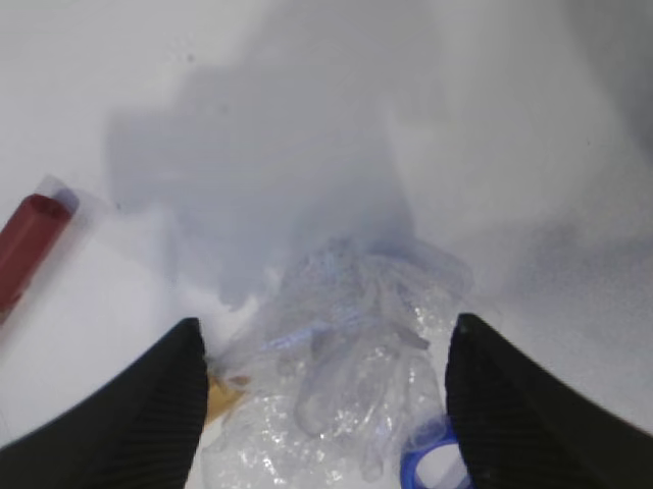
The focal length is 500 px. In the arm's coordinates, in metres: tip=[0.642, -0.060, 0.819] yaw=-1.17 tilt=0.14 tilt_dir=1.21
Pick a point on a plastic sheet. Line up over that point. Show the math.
Plastic sheet: at (347, 377)
Spot straight below the gripper: (330, 287)
Error right in the picture ~ 0.005 m
Error up in the picture ~ -0.028 m
Picture right, in the arm's axes = (cos(yaw), sin(yaw)) = (cos(-1.17), sin(-1.17)) = (0.390, -0.921)
Picture up, in the arm's axes = (-sin(yaw), cos(yaw)) = (0.921, 0.390)
Move = error right * picture right + error up * picture up = 0.005 * (0.390, -0.921) + (-0.028) * (0.921, 0.390) = (-0.024, -0.016) m
Target = tip + move = (0.642, -0.060) + (-0.024, -0.016) = (0.618, -0.076) m
Distance to move = sqrt((-0.024)**2 + (-0.016)**2) = 0.029 m
Lined up already (within 0.02 m)? 0.029 >= 0.02, so no
